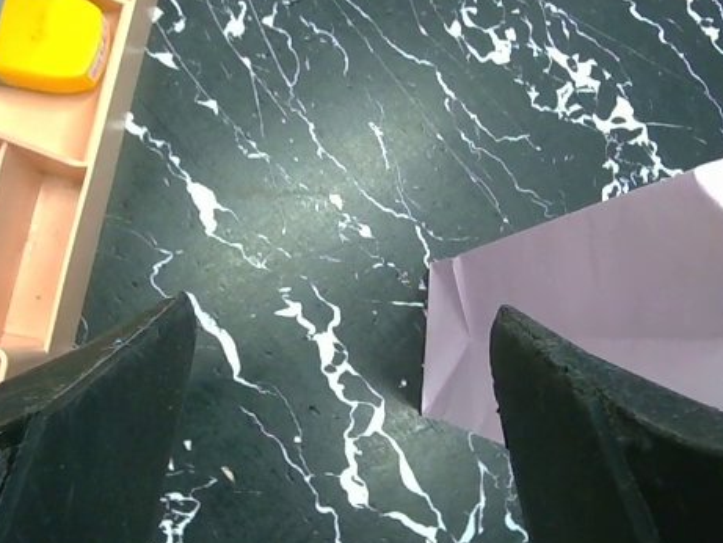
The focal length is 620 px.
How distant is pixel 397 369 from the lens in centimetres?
32.4

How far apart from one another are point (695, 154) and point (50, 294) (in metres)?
0.368

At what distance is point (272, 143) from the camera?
0.323 meters

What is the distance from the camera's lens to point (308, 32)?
332 millimetres

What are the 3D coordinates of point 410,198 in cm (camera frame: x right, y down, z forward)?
(2.6, -4.0, 33.5)

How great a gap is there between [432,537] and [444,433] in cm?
5.2

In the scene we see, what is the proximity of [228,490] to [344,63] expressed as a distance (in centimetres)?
23.0

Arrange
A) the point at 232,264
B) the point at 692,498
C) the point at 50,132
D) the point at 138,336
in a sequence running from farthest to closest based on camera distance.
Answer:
1. the point at 232,264
2. the point at 50,132
3. the point at 138,336
4. the point at 692,498

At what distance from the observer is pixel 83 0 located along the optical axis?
0.261 meters

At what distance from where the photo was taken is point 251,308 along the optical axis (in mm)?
313

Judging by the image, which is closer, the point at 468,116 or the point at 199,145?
the point at 199,145

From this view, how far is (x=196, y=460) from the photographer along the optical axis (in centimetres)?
30.1

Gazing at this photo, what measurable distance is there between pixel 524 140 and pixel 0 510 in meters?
0.329

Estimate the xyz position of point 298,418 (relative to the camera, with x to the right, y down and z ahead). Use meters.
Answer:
(-0.032, 0.073, 0.312)

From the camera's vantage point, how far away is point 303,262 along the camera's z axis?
1.050 ft

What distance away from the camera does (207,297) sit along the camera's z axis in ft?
1.014

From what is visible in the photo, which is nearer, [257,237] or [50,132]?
[50,132]

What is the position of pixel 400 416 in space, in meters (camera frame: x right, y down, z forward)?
(0.020, 0.075, 0.323)

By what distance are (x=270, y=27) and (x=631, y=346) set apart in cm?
25.6

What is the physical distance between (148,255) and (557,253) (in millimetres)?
201

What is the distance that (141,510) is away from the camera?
0.382 feet

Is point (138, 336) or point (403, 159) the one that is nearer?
point (138, 336)

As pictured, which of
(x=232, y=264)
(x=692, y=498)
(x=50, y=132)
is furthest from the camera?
(x=232, y=264)
